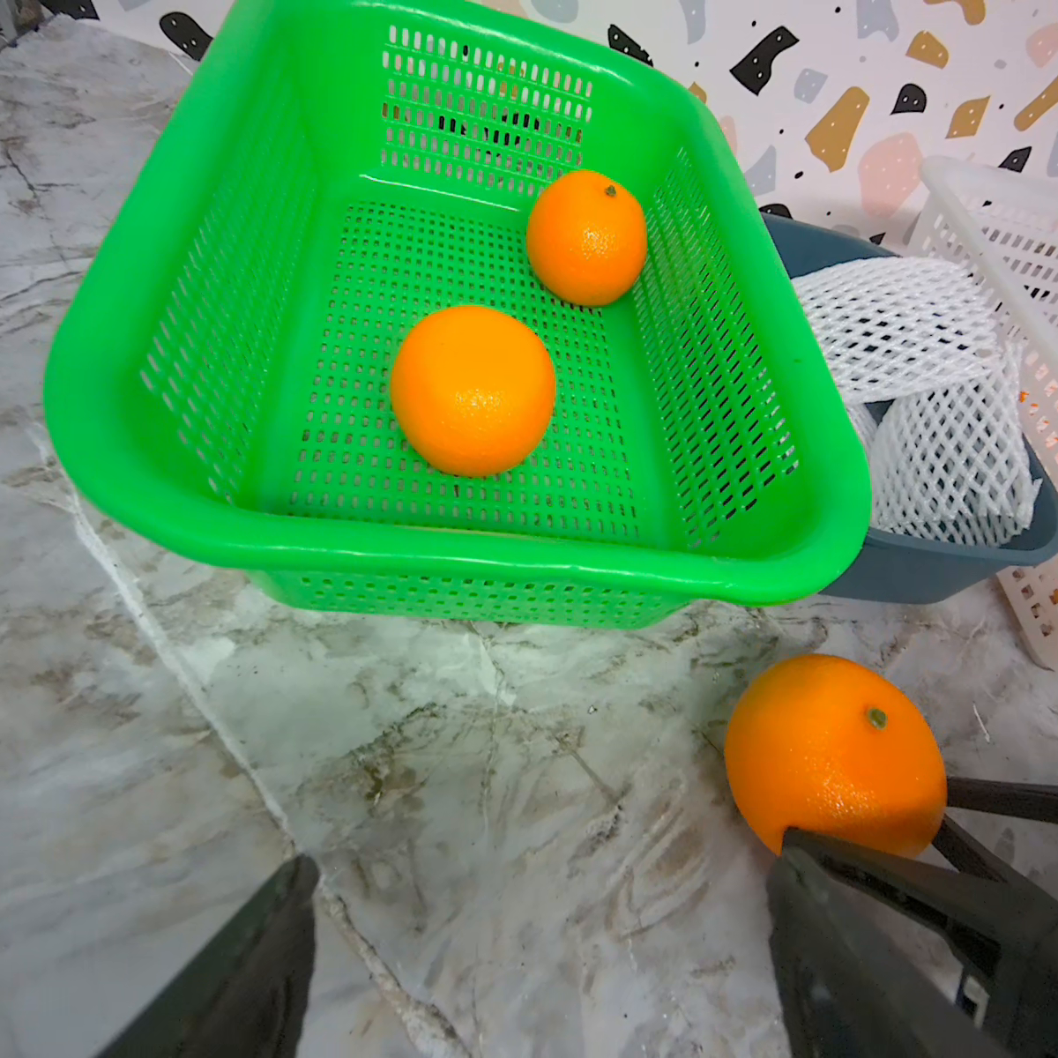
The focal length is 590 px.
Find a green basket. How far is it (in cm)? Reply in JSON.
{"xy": [364, 145], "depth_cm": 37.0}
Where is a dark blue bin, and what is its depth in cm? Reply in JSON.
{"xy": [905, 582], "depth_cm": 28.6}
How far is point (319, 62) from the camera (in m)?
0.335
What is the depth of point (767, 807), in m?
0.208
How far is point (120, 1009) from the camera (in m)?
0.169
